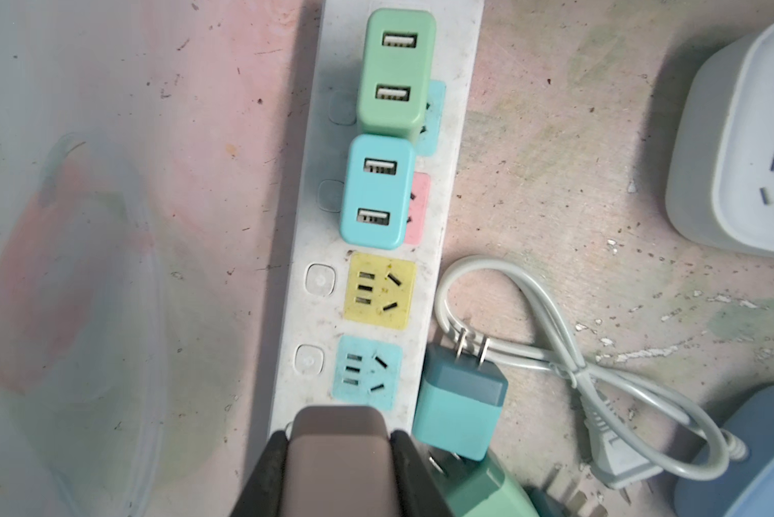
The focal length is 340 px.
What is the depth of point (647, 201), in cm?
18.7
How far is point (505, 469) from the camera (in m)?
0.20
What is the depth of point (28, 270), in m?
0.24
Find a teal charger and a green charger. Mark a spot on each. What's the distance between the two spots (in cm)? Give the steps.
Teal charger: pixel (463, 388), depth ≈ 18.1 cm
Green charger: pixel (399, 42), depth ≈ 12.8 cm
Offset across the image ≈ 14.8 cm
Depth offset = 18.1 - 12.8 = 5.3 cm
Distance = sqrt(offset across the image^2 + depth offset^2) = sqrt(14.8^2 + 5.3^2) = 15.7 cm
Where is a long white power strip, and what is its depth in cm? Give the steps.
Location: (317, 326)
Opposite edges: (298, 197), (446, 219)
Apparent size = sqrt((446 - 298)^2 + (219 - 197)^2) = 150 px
Physical size ≈ 7.8 cm
Distance = focal length * physical size / apparent size = 340 * 7.8 / 150 = 17.7 cm
